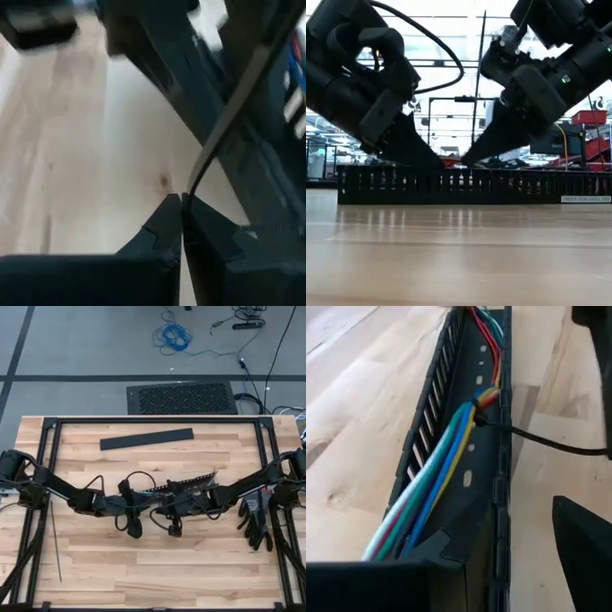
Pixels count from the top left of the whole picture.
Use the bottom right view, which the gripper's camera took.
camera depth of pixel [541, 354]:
25.1 centimeters
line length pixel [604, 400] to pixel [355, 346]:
26.5 centimeters
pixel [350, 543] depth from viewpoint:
15.9 centimeters
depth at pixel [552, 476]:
16.6 centimeters
